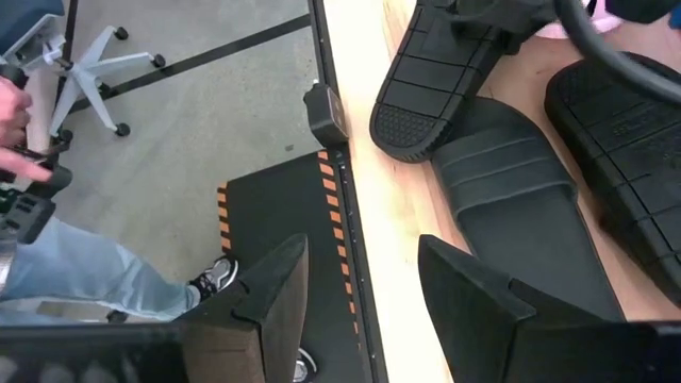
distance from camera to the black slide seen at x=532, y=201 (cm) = 24.9
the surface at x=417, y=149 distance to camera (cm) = 29.7
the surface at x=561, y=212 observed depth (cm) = 24.3
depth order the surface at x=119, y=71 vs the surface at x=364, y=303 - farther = surface at x=119, y=71
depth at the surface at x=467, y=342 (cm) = 7.8
